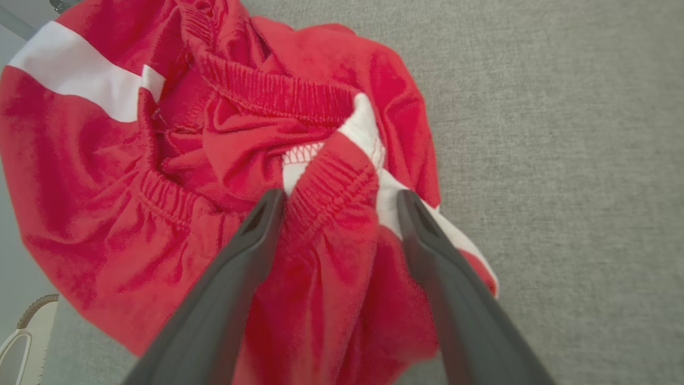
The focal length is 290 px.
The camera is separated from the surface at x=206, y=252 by 11 cm.
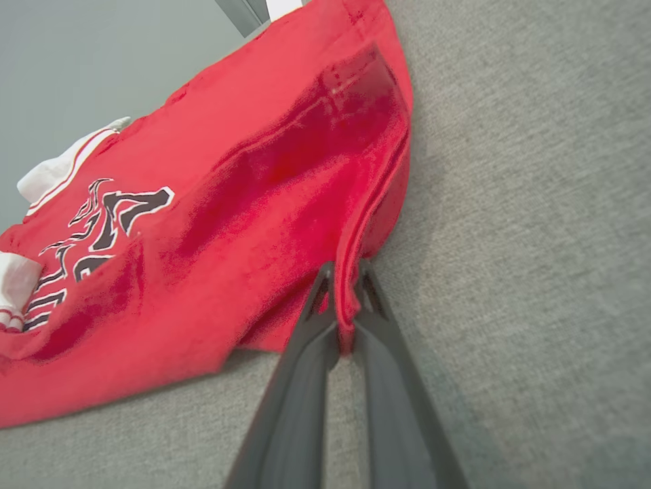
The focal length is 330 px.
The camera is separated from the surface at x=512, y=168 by 10 cm.
